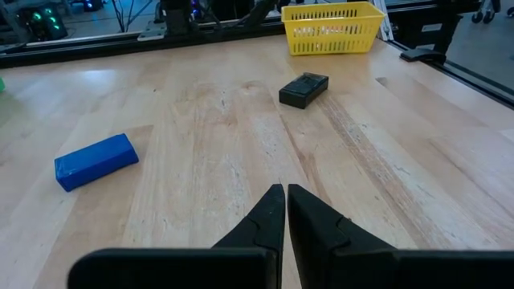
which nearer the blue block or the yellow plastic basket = blue block
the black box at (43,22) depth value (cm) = 349
